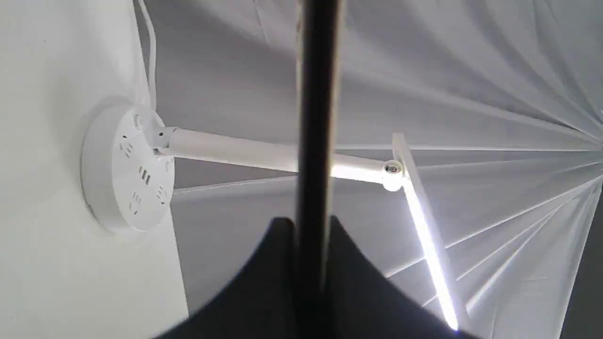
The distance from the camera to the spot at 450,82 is 132 centimeters.
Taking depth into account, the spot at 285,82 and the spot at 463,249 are 81 centimeters apart.
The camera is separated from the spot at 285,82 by 132 centimeters.
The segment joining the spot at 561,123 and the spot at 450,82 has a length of 37 centimeters.
